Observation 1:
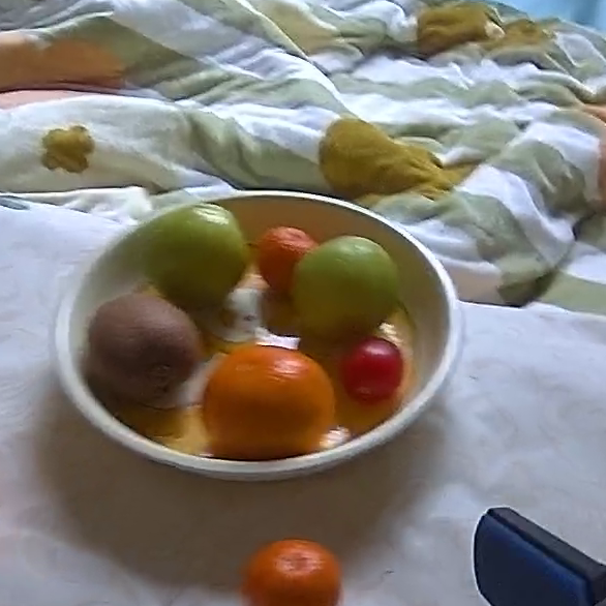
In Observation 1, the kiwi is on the left.
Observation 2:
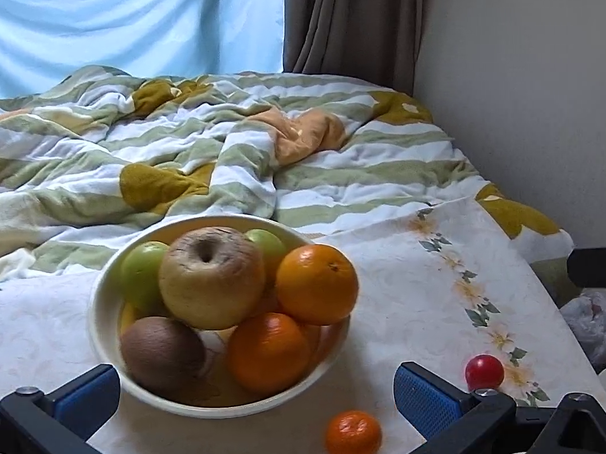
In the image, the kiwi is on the left.
